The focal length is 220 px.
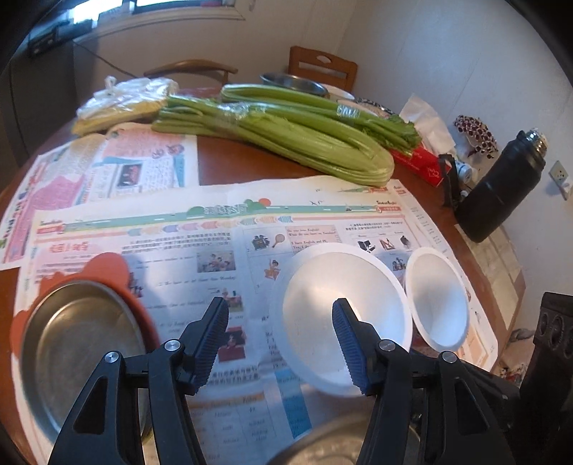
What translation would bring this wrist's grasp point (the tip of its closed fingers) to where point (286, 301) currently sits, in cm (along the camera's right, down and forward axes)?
(0.3, 0.1, 0.5)

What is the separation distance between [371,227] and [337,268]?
13.0cm

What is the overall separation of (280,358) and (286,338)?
0.178 feet

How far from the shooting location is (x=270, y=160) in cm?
29.9

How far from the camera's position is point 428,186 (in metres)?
0.404

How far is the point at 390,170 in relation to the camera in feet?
0.958

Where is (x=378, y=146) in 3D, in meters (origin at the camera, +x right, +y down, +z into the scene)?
(0.141, -0.144, 0.280)

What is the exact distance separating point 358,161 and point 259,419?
1.060 feet

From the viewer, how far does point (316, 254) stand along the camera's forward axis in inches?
6.02

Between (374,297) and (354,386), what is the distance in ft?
0.260

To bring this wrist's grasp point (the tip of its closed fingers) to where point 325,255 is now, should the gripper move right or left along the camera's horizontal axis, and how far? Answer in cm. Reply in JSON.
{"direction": "right", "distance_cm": 3.1}

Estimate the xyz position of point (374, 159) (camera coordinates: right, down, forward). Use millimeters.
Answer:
(135, -124, 286)

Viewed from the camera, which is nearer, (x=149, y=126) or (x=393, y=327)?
(x=393, y=327)

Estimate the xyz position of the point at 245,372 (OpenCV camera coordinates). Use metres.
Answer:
(-0.028, 0.096, 0.144)

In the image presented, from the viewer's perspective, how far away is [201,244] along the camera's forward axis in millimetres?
198

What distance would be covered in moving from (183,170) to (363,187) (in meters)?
0.255

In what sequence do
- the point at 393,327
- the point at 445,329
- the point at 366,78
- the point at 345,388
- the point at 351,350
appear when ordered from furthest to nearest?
the point at 366,78 > the point at 445,329 > the point at 393,327 > the point at 345,388 > the point at 351,350

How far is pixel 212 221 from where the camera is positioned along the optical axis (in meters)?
0.216

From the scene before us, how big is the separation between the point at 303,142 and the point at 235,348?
0.855ft

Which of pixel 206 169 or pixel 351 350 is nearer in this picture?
pixel 351 350

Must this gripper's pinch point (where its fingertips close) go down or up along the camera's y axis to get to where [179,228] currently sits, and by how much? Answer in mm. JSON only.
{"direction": "up", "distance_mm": 51}

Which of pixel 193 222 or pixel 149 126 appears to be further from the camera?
pixel 149 126

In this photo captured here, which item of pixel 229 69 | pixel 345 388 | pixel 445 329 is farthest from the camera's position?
pixel 229 69

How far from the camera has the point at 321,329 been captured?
0.159m

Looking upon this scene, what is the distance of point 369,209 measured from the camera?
285 millimetres

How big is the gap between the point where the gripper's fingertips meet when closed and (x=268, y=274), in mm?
67

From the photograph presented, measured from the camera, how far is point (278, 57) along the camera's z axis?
3.020 feet
